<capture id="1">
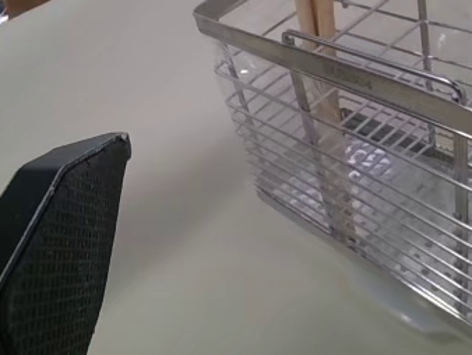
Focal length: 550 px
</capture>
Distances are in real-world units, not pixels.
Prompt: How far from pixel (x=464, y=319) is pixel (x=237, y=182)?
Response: 162 mm.

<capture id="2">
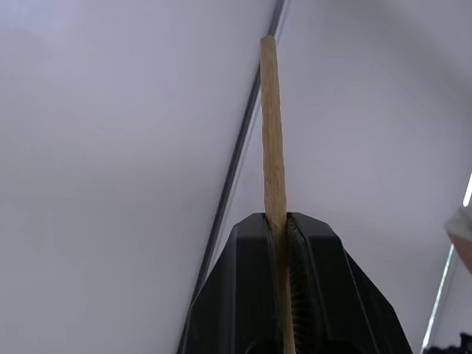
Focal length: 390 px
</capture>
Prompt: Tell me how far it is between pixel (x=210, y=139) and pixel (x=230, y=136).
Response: 46 mm.

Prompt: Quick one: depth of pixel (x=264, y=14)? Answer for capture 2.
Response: 806 mm.

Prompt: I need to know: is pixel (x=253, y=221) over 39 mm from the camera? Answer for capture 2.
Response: Yes.

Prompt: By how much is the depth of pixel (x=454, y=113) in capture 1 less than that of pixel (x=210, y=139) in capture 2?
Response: 640 mm.

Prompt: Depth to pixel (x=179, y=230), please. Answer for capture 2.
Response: 800 mm.

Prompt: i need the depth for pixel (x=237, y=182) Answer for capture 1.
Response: 362 mm.

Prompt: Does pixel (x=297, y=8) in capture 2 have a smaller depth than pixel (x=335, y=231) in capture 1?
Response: No.

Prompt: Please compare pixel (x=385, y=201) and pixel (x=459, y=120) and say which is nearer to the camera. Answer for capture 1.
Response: Pixel (x=459, y=120).

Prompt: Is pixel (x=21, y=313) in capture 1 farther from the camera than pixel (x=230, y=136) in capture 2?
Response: No.

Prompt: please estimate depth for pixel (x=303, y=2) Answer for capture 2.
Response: 825 mm.

